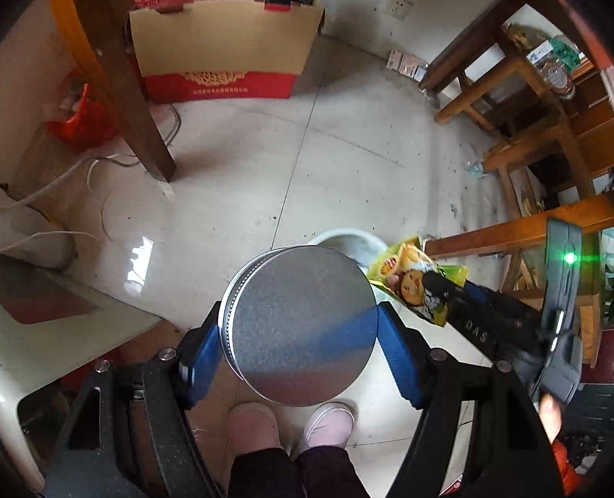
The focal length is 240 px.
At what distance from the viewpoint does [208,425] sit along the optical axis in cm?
38.9

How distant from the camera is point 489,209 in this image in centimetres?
71.4

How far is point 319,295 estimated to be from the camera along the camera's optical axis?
9.2cm

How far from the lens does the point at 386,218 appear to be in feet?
1.864

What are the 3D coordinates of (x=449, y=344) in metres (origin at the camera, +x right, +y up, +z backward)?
(0.416, -0.280, -0.584)

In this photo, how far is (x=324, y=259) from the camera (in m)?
0.095

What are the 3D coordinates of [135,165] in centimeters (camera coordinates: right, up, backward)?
(-38.3, 18.5, -42.3)

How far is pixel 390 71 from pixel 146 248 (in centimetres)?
95.0

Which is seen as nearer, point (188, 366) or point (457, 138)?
point (188, 366)

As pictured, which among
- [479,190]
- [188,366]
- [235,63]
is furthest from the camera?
[479,190]

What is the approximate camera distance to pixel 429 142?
0.663 metres

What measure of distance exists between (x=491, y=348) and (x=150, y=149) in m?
0.484

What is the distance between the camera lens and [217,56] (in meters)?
0.351

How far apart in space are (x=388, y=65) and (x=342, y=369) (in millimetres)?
982

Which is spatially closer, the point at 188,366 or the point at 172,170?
the point at 188,366

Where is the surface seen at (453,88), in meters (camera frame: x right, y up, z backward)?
(0.594, 0.644, -0.689)

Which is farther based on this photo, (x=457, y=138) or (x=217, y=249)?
(x=457, y=138)

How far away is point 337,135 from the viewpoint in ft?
1.859

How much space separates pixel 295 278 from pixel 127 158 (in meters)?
0.563

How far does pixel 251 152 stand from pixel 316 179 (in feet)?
0.524

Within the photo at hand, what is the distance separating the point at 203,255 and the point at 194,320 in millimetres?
130

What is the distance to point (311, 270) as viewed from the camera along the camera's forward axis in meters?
0.092

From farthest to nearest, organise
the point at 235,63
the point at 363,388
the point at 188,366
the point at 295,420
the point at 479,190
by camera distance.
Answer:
the point at 479,190
the point at 363,388
the point at 295,420
the point at 235,63
the point at 188,366
